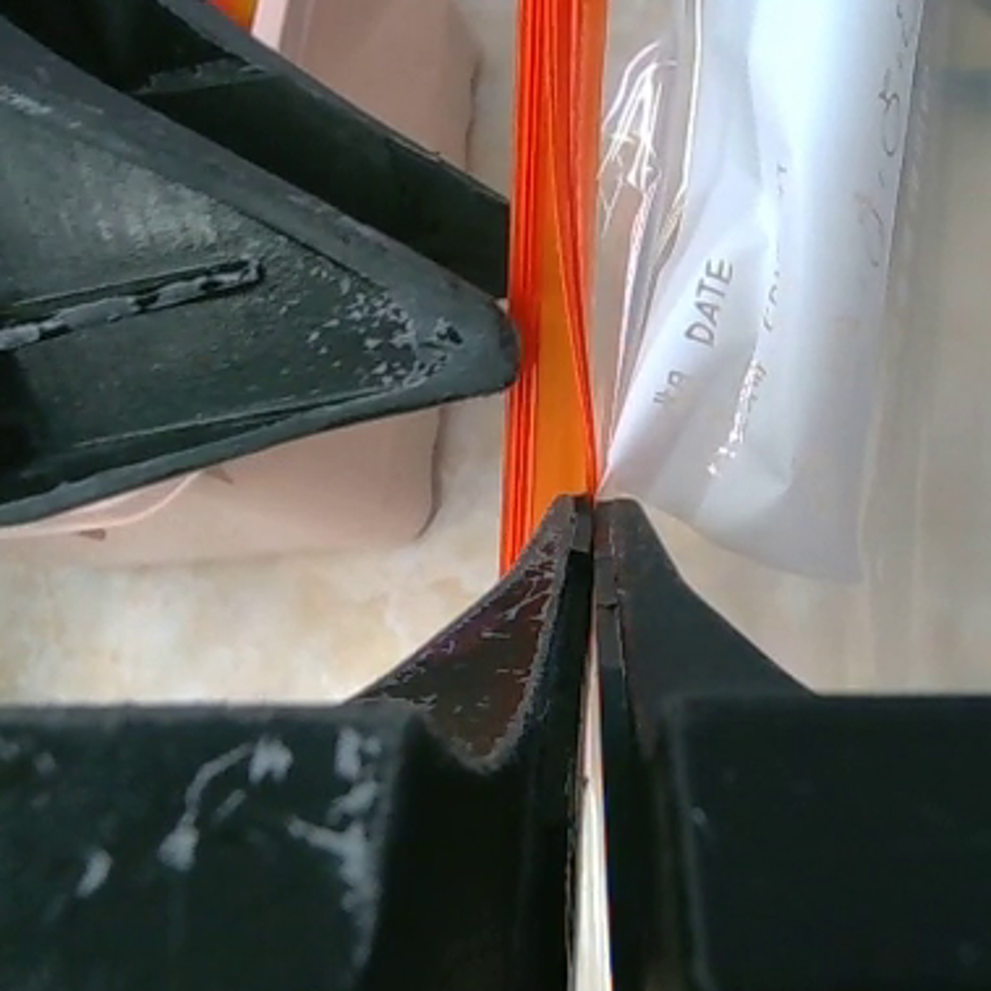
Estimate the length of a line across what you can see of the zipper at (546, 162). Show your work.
Physical size ≈ 1.1 cm
Edge pixels: (514, 162), (598, 164)
Size in the image = sqrt((598 - 514)^2 + (164 - 162)^2) = 84 px
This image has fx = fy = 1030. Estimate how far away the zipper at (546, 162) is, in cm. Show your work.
Distance from the camera = focal length * physical size / size in the image = 1030 * 1.1 / 84 = 13.5 cm
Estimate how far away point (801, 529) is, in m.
0.146
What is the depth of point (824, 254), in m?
0.143
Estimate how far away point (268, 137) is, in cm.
16.8
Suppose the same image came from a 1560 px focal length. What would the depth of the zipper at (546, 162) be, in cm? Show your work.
Distance from the camera = focal length * physical size / size in the image = 1560 * 1.1 / 84 = 20.4 cm
